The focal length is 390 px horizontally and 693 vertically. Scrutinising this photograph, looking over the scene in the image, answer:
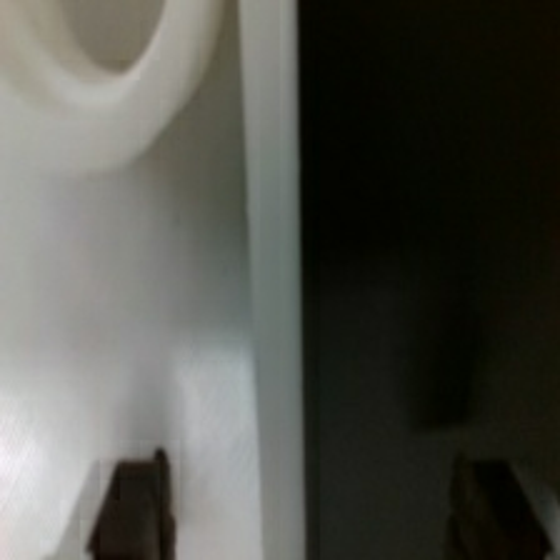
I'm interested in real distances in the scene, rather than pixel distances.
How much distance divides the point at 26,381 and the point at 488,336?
11.9cm

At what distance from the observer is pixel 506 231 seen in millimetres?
99

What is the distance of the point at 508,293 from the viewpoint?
102 mm

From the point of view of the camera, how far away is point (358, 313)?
0.332 feet

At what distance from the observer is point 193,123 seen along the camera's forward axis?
0.294 feet

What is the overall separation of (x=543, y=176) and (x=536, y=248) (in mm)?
10

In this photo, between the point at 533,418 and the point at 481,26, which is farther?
the point at 533,418

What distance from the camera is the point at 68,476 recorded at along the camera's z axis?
10.5cm

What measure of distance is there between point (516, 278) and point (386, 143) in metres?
0.040

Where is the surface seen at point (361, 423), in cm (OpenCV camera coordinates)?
(2.1, 2.3, 10.7)

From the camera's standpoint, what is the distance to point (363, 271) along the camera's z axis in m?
0.099

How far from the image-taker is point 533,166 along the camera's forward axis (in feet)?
0.315

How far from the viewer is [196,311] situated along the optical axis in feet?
0.323

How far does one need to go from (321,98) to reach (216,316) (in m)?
0.039

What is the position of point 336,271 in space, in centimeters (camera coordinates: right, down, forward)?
(1.3, -0.1, 9.9)

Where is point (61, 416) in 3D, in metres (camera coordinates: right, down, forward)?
(-0.057, 0.020, 0.102)

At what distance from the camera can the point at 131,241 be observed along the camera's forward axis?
3.71 inches

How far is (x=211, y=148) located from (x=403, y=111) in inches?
1.77

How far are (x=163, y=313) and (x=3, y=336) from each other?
0.039 m
